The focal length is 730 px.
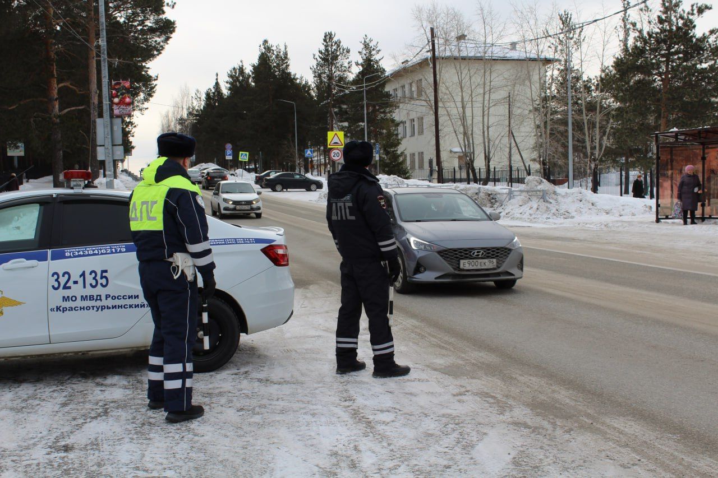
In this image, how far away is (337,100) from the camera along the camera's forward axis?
261 feet

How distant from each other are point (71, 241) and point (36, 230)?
274 millimetres

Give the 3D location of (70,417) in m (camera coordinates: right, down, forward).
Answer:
(-1.91, 1.19, 4.82)

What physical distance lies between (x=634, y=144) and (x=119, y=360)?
41.6 metres

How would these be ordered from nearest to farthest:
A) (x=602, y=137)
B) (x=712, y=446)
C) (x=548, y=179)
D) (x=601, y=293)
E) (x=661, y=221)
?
(x=712, y=446)
(x=601, y=293)
(x=661, y=221)
(x=548, y=179)
(x=602, y=137)

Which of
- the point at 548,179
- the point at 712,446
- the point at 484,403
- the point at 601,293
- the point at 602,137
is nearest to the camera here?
the point at 712,446

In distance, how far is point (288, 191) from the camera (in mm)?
55500

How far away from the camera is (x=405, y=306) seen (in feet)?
30.2

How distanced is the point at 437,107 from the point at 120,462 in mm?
35276

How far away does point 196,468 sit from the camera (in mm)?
3941

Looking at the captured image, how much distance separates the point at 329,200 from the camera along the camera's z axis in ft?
19.5

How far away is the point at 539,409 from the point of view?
4945 mm

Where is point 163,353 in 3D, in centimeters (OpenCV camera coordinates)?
(-131, 77, 488)

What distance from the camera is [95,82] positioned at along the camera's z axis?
3781 cm

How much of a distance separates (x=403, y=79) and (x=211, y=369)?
71.6m

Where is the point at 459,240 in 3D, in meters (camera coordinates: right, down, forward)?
(1.35, 0.02, 9.80)

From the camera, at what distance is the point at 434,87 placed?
36.9 meters

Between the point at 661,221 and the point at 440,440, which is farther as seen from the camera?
the point at 661,221

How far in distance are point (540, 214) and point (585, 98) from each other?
3649 centimetres

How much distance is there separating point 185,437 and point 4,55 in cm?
3568

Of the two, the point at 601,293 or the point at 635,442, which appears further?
the point at 601,293

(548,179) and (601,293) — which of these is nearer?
(601,293)

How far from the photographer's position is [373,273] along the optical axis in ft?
18.8
